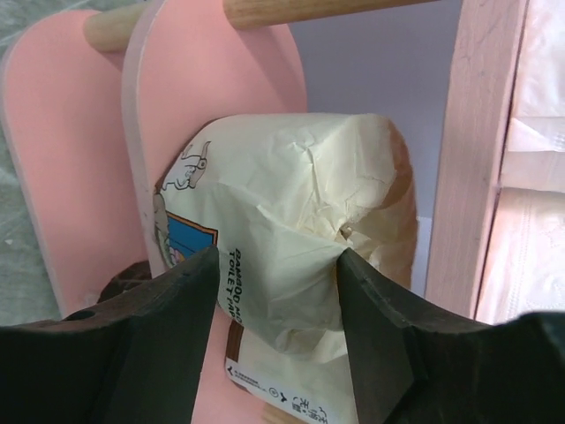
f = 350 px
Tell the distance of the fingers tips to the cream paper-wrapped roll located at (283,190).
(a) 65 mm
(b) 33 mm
b
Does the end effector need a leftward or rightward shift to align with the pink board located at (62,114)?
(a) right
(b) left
b
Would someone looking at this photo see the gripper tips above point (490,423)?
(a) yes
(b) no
a
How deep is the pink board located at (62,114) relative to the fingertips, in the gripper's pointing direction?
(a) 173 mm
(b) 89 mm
a
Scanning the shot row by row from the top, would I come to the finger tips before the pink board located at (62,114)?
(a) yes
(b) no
b
